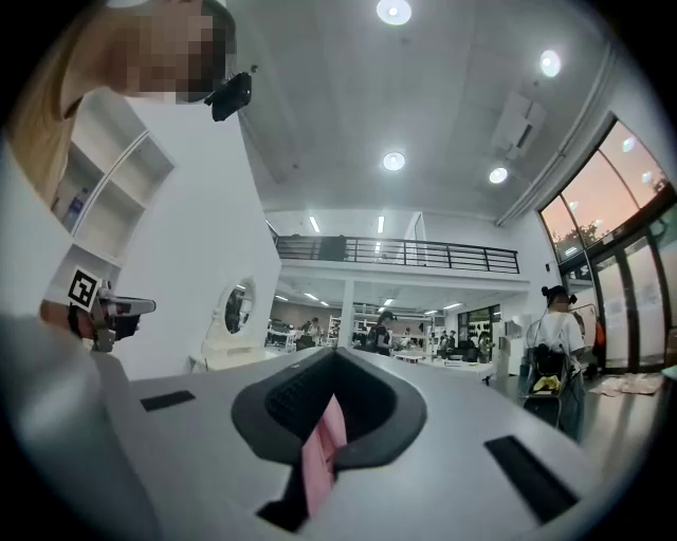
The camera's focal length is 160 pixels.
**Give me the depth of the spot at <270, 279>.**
2.28 m

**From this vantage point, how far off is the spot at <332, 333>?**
8.75 m

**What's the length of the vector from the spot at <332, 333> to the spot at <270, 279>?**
7.40 m

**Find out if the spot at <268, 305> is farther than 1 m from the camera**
Yep

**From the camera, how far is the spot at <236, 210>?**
1.49 m

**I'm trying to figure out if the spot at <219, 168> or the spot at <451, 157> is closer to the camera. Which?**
The spot at <219, 168>

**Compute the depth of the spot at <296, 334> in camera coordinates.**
7.89 m

